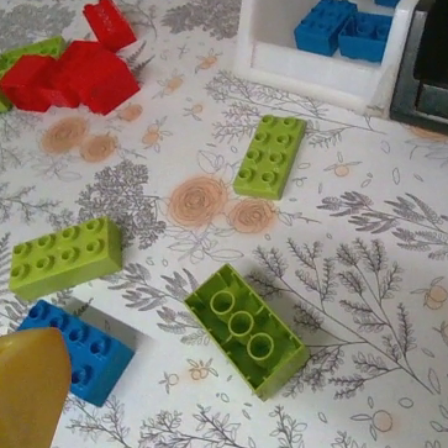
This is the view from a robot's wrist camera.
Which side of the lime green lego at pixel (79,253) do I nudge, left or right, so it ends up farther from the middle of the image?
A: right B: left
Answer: A
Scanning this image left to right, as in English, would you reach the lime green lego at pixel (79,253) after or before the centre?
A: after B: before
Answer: B
